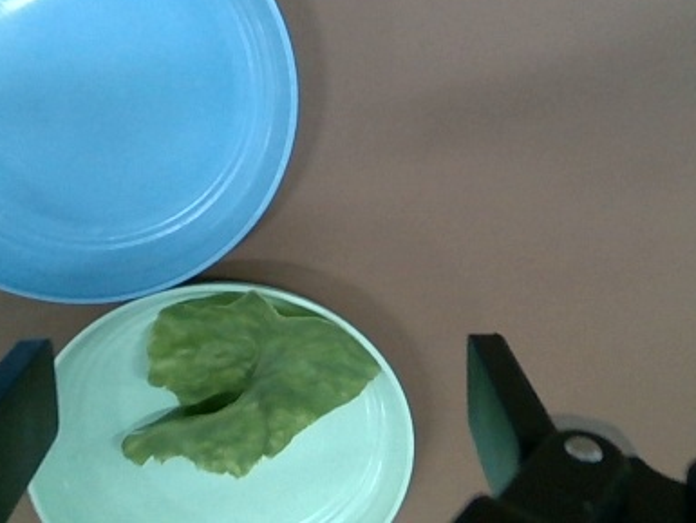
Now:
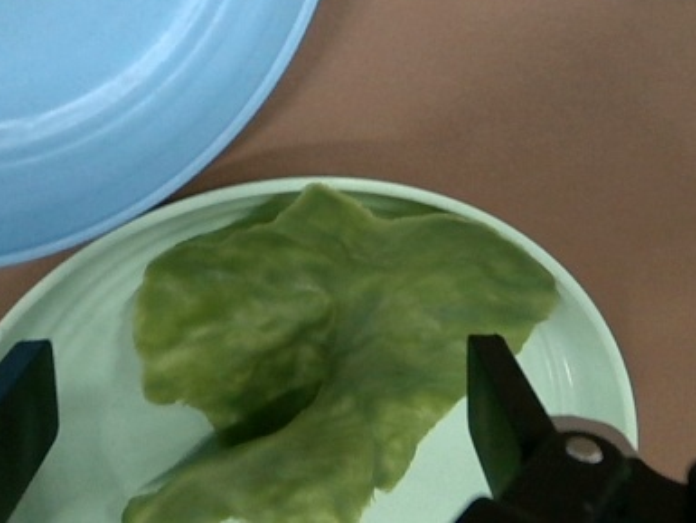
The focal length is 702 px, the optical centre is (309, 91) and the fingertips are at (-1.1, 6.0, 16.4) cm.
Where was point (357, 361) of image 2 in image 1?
[265, 382]
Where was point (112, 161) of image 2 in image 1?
[155, 256]
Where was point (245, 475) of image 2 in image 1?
[193, 433]
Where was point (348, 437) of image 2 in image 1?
[252, 423]
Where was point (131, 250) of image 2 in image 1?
[154, 303]
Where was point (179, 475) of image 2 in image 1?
[156, 426]
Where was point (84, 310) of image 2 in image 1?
[122, 328]
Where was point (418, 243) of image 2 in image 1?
[306, 326]
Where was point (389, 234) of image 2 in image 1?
[290, 320]
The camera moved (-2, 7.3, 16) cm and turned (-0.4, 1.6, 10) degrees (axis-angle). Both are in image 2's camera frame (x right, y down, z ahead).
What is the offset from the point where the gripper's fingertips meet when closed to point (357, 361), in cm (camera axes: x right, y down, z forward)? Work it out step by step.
Same point in image 1: (265, 382)
Lens distortion: small
Without the rotation = (265, 382) rotated by (0.4, -1.6, -10) degrees = (296, 382)
Disparity in x = 296 - 357 = -61 px
Pixels from centre = 296 - 309 = -13 px
Depth = (focal length * move right - pixels from centre * move ahead) / disparity = (702 * (-2) - (-13) * 16) / (-61) = (-1404 - (-208)) / (-61) = -1196 / (-61) = 19.6 cm
Right of the camera = (x - centre x) * depth / focal length = (357 - 309) * 19.6 / 702 = 1.3 cm
Down from the camera = (y - centre y) * depth / focal length = (361 - 91) * 19.6 / 702 = 7.5 cm
From the fingertips = (right, down, depth) - fingertips = (1.3, 7.5, 19.6) - (-1.1, 6.0, 16.4) = (2.4, 1.5, 3.2) cm
Between the fingers? no
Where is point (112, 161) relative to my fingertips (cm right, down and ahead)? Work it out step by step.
Same point in image 1: (155, 256)
Lens distortion: small
Without the rotation = (155, 256) rotated by (0.4, -1.6, -10) degrees = (166, 278)
Disparity in y = 278 - 161 = 117 px
Pixels from centre = 278 - 91 = 187 px
Depth = (focal length * move down - pixels from centre * move ahead) / disparity = (702 * 7.3 - 187 * 16) / 117 = (5124.6 - 2992) / 117 = 2132.6 / 117 = 18.2 cm
Right of the camera = (x - centre x) * depth / focal length = (112 - 309) * 18.2 / 702 = -5.1 cm
Down from the camera = (y - centre y) * depth / focal length = (161 - 91) * 18.2 / 702 = 1.8 cm
From the fingertips = (right, down, depth) - fingertips = (-5.1, 1.8, 18.2) - (-1.1, 6.0, 16.4) = (-4.0, -4.2, 1.8) cm
Between the fingers? no
